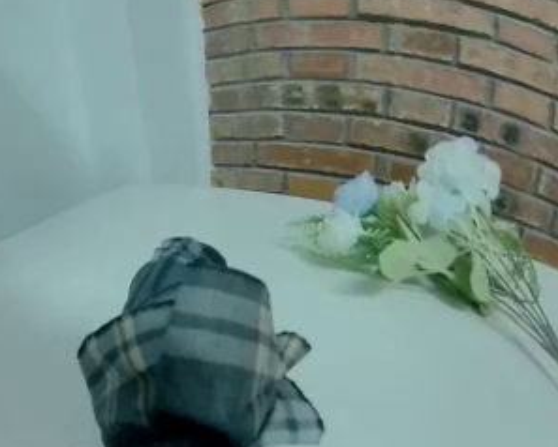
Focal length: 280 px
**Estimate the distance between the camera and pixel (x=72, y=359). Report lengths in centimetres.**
From where the picture was taken, pixel (x=72, y=359) is about 12.3 centimeters away.

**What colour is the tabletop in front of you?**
The tabletop is white.

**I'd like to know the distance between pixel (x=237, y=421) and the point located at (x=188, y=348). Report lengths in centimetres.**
The direct distance between pixel (x=237, y=421) and the point located at (x=188, y=348) works out to 2.8 centimeters.

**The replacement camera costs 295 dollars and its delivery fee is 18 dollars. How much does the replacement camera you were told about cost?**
295 dollars.

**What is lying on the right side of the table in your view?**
It is a bunch of flowers with green leaves and long stems.

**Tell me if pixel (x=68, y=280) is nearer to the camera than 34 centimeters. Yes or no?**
Yes

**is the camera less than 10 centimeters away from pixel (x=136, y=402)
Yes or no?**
Yes

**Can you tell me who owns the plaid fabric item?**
I can't tell from the photo.

